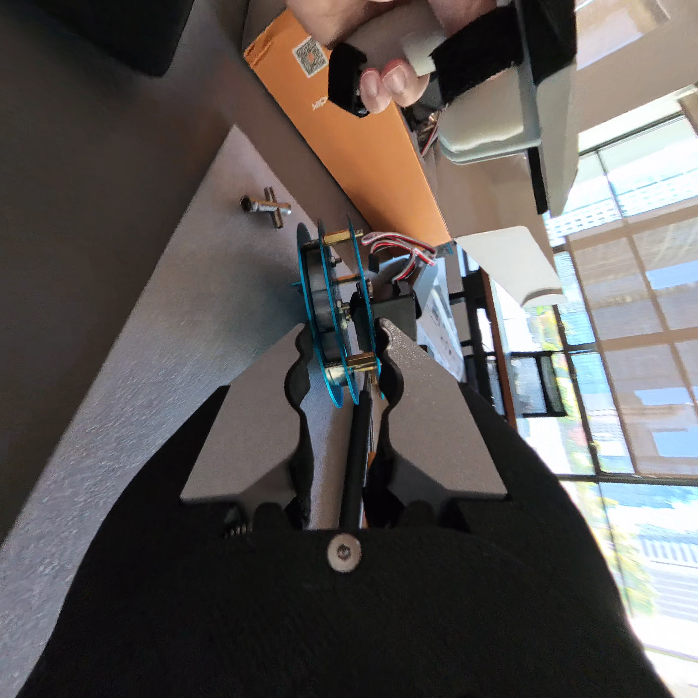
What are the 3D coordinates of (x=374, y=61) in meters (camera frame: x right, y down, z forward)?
(0.015, -0.163, 0.166)

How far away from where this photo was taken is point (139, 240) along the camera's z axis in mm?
133

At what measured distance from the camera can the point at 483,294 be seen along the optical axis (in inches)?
57.41

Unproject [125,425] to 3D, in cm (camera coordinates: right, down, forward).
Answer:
(-8.8, 3.0, 11.6)

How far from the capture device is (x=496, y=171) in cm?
66.0

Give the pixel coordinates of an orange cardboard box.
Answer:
[362,151]

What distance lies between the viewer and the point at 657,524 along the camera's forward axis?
2.406m

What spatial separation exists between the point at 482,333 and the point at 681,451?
2512mm

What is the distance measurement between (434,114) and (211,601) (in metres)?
0.460

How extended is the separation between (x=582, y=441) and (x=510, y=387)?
92.32 inches

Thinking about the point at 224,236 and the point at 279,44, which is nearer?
the point at 224,236

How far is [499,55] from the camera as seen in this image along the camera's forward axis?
0.130m

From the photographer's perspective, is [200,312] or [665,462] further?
[665,462]

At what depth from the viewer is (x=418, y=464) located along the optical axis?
69 millimetres

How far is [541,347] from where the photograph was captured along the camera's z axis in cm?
322.6

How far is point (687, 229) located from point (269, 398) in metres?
4.427

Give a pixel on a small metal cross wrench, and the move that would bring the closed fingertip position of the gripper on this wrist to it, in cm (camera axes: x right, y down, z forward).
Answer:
(268, 207), offset (-5.2, -8.2, 4.3)

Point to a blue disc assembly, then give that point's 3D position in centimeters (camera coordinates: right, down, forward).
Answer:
[332,313], at (-0.8, -1.7, 14.1)

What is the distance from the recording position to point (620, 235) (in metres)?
3.109

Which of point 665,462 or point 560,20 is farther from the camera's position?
point 665,462
